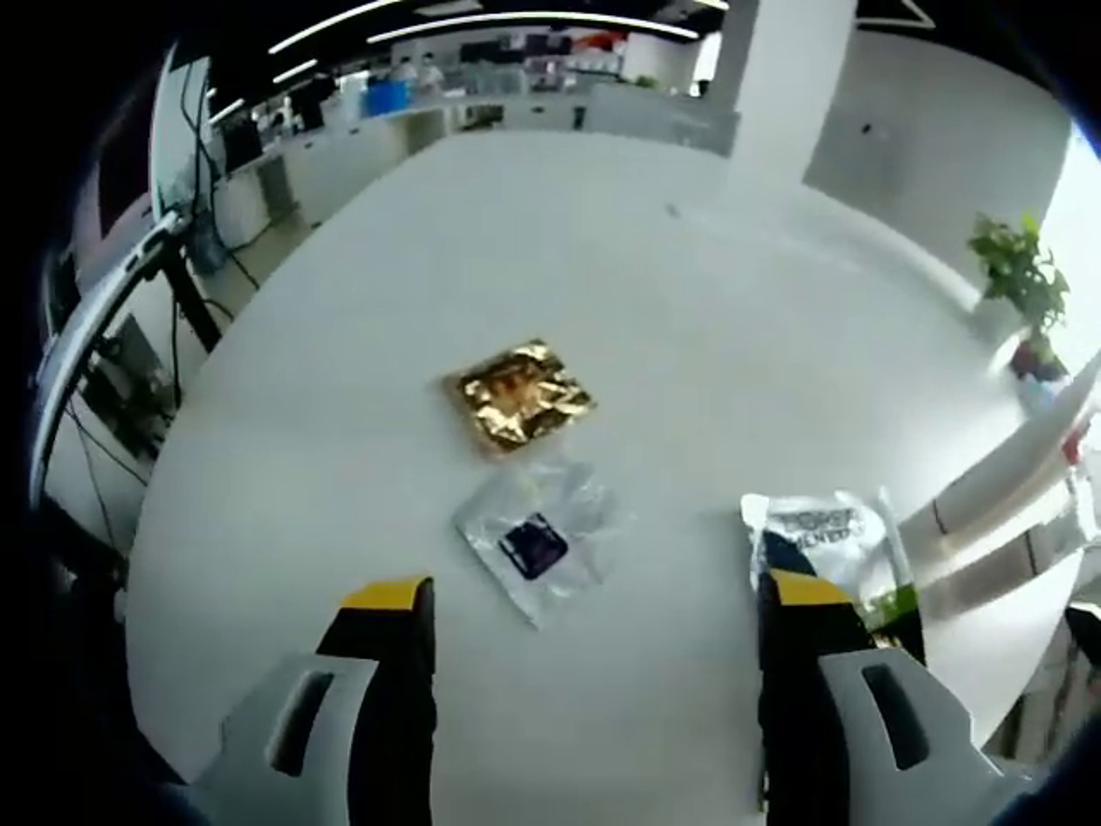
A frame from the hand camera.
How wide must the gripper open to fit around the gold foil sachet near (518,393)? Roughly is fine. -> Roughly 6 centimetres.
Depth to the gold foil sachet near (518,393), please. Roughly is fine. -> The gold foil sachet near (518,393) sits about 19 centimetres away.
